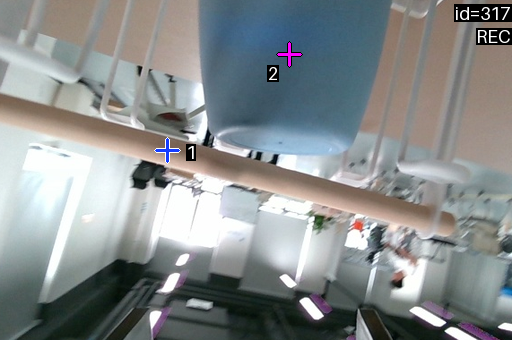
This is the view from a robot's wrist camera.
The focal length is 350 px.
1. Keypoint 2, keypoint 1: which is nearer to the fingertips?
Keypoint 1
